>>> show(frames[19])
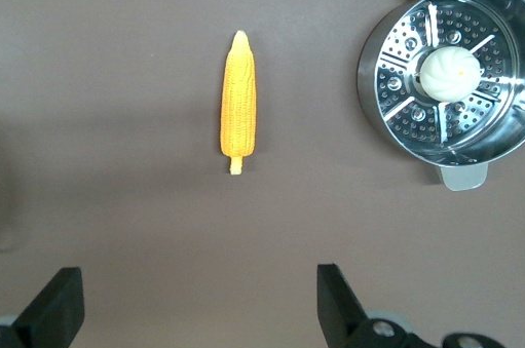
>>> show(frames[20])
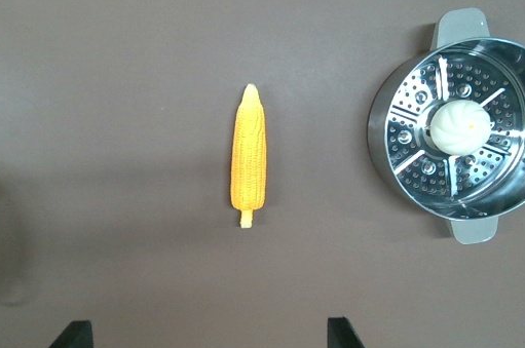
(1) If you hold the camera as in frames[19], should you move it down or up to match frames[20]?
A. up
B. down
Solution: A
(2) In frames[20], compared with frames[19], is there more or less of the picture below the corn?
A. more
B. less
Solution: B
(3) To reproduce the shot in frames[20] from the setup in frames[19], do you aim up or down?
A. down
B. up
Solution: B
